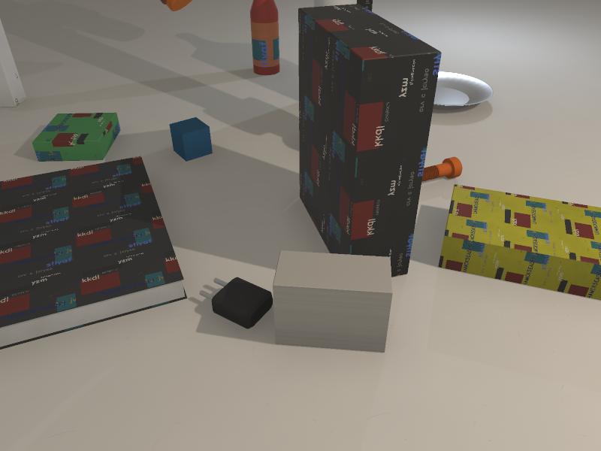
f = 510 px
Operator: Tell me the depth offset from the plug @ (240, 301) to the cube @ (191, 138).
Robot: 229 millimetres
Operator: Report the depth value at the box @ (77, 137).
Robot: 654 millimetres
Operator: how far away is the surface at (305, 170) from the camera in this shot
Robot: 539 millimetres
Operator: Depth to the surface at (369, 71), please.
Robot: 349 millimetres
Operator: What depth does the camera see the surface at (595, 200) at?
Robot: 577 millimetres
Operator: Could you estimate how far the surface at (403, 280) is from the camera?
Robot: 467 millimetres
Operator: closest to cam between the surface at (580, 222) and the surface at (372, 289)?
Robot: The surface at (372, 289)
